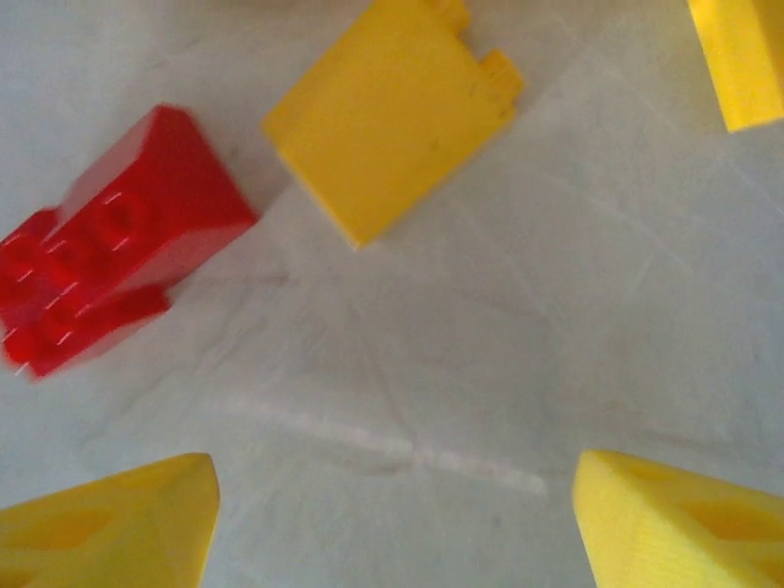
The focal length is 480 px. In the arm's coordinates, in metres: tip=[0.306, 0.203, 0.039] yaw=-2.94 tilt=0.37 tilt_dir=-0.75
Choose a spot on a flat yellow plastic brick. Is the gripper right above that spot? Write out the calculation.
Flat yellow plastic brick: pixel (390, 116)
Where the gripper would land: (415, 424)
Error right in the picture ≈ -0.001 m
Error up in the picture ≈ 0.068 m
Picture right, in the arm's axes = (cos(yaw), sin(yaw)) = (cos(-2.94), sin(-2.94)) = (-0.980, -0.200)
Picture up, in the arm's axes = (-sin(yaw), cos(yaw)) = (0.200, -0.980)
Move = error right × picture right + error up × picture up = -0.001 × (-0.980, -0.200) + 0.068 × (0.200, -0.980) = (0.015, -0.066) m
New position = tip + move = (0.306, 0.203) + (0.015, -0.066) = (0.321, 0.137) m
Length of the move = √(0.015² + (-0.066)²) = 0.068 m
Lined up (within 0.02 m)? 0.068 ≥ 0.02, so no
